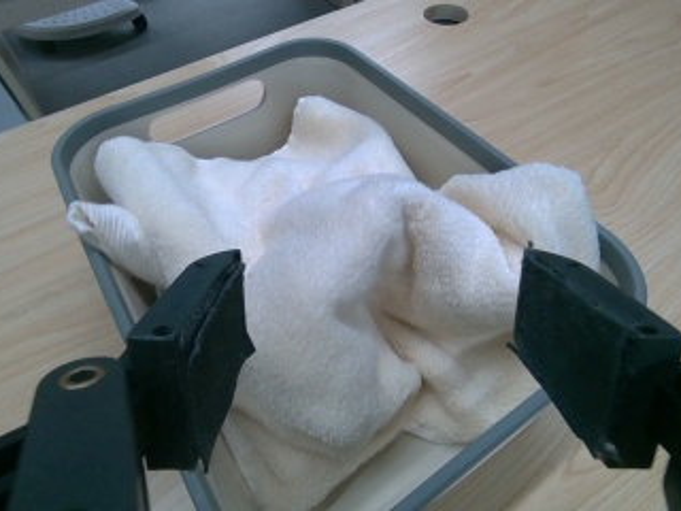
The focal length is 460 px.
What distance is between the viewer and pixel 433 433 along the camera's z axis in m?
0.228

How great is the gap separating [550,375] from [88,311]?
0.934 feet

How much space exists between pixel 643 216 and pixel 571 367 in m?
0.300

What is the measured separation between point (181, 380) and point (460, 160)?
21.9 cm

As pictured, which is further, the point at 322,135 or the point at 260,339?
the point at 322,135

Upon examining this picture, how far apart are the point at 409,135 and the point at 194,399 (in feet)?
0.787

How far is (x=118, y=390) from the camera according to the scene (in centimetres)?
6.3

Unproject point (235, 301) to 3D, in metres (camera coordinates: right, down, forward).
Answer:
(-0.021, 0.009, 0.093)

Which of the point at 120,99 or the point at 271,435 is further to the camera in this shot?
the point at 120,99

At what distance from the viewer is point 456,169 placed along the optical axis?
26.0 cm

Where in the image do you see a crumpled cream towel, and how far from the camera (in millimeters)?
(362,277), 177 millimeters

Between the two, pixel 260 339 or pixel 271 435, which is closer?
pixel 260 339

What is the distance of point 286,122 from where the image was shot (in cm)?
33.9

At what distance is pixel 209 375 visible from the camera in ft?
0.259

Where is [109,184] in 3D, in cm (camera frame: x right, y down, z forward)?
(-12.2, -3.8, 24.2)

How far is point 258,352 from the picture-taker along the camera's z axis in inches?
6.69

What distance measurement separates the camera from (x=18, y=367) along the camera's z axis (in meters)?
0.269

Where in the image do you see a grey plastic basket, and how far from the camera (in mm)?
[216,139], 319 mm

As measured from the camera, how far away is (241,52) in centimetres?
47.6
